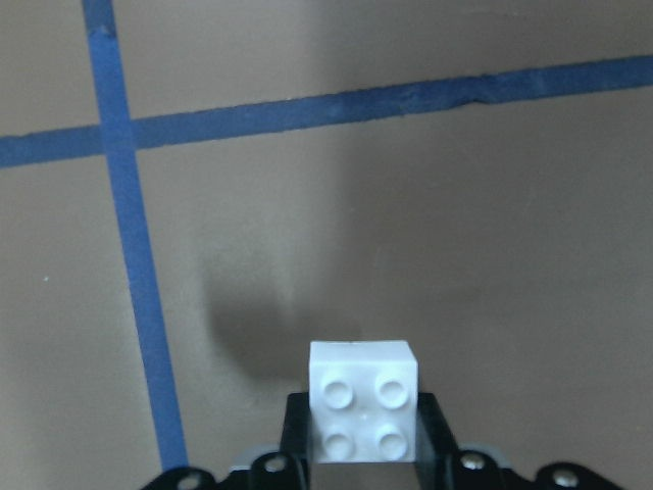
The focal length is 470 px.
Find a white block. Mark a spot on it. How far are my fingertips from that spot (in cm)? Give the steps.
Where the fingertips would meet: at (365, 416), depth ≈ 16.0 cm
White block: at (363, 382), depth ≈ 14.3 cm
Ahead = object depth − fingertip depth = 14.3 − 16.0 = -1.7 cm
Right of the fingertips ≈ -0.2 cm
Down from the fingertips ≈ -1.7 cm
Straight-line distance = √(ahead² + right² + down²) = √((-1.7)² + (-0.2)² + (-1.7)²) = 2.4 cm
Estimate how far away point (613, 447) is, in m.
0.17
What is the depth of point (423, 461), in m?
0.13
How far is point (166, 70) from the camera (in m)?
0.16
